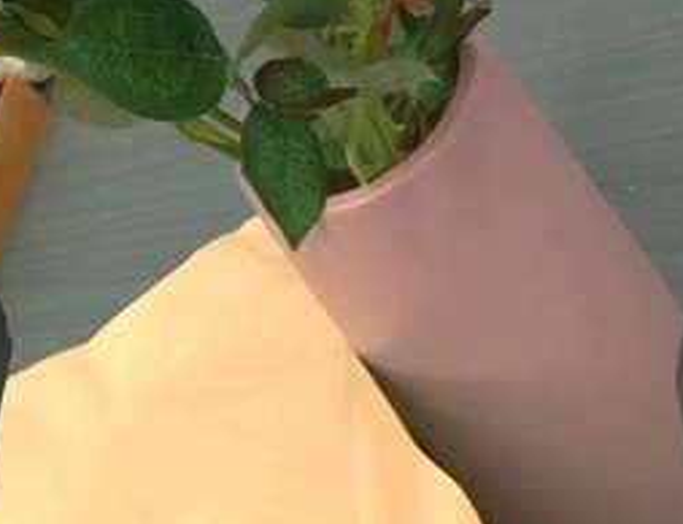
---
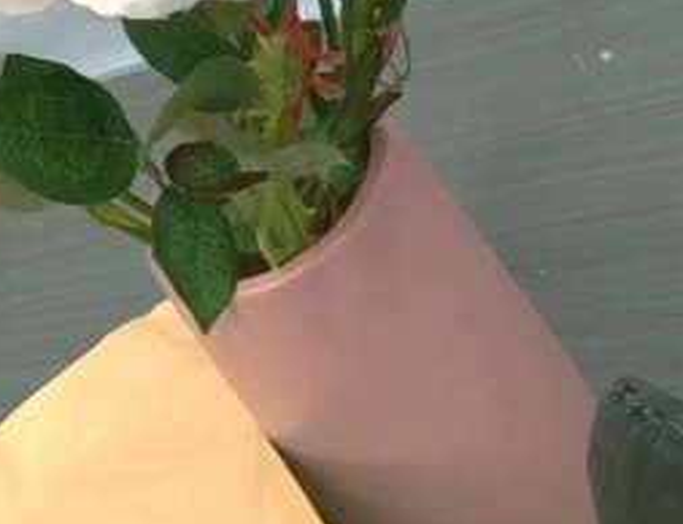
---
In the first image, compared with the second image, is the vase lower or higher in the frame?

higher

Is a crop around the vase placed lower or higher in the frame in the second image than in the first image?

lower

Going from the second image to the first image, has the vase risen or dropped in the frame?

risen

